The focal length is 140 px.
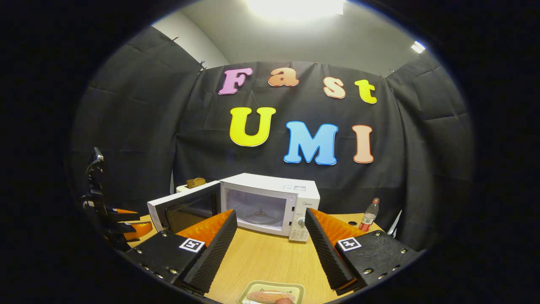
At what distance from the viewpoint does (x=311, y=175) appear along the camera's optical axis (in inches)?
32.16

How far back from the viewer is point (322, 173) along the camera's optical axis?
2.636 ft

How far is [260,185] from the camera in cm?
53.7

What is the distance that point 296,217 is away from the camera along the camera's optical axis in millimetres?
423

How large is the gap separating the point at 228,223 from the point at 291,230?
1.376 ft

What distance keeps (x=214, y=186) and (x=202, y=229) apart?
42.4cm

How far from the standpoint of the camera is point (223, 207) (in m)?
0.536

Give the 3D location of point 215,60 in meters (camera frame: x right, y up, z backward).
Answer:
(-1.049, 2.024, -1.800)

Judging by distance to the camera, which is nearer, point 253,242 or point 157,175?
point 253,242

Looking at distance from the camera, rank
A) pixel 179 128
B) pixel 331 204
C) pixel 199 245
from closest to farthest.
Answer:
pixel 199 245, pixel 331 204, pixel 179 128

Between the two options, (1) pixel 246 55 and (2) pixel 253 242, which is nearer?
(2) pixel 253 242

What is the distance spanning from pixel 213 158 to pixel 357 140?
1.028 meters

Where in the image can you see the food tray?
(272,292)

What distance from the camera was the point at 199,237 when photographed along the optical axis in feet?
0.249

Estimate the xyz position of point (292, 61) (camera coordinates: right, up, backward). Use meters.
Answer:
(0.196, 0.952, -0.929)

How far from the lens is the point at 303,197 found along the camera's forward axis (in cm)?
41.5

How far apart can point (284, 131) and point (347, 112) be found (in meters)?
0.484

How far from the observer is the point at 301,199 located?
41.6 centimetres
